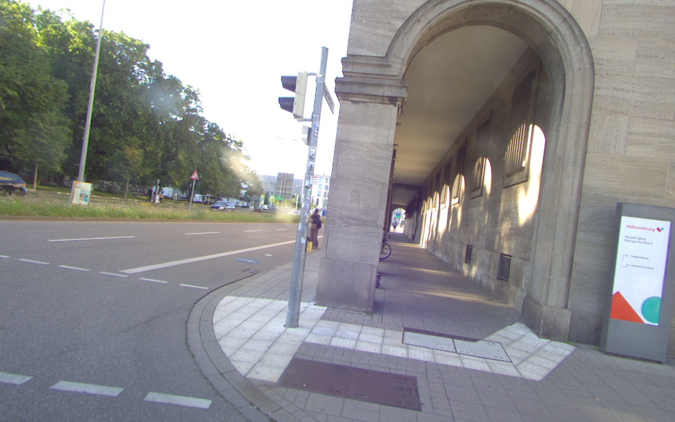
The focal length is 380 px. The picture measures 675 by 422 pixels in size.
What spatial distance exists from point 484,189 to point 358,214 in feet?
20.4

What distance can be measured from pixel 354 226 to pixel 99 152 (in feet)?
160

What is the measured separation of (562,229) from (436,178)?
17648mm

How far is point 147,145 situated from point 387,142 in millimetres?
45232

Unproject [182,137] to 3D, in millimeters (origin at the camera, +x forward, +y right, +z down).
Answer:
(57004, -23081, -10507)

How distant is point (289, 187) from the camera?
43.3m

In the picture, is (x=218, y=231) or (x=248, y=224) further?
(x=248, y=224)

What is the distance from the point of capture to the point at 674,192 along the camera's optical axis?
5374 millimetres

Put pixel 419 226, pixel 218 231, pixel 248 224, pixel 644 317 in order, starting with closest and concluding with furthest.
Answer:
pixel 644 317
pixel 218 231
pixel 248 224
pixel 419 226

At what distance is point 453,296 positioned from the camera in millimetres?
7828

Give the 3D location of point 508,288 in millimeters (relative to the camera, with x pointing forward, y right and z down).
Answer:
(7613, 3379, 1477)

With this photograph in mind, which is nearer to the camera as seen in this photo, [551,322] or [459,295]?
[551,322]

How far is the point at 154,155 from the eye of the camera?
4652 cm

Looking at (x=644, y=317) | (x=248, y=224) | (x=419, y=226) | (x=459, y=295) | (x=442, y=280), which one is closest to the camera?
(x=644, y=317)

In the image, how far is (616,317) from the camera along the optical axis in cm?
508

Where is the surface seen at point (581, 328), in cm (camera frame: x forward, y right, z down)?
(542, 342, 158)

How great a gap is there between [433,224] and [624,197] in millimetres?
17047

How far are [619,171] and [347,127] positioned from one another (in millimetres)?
3900

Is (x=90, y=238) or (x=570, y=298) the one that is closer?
(x=570, y=298)

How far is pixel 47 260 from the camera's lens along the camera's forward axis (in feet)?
23.0

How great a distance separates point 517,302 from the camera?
7007 millimetres

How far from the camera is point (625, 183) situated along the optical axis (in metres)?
5.46

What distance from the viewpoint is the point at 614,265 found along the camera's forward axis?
518 centimetres
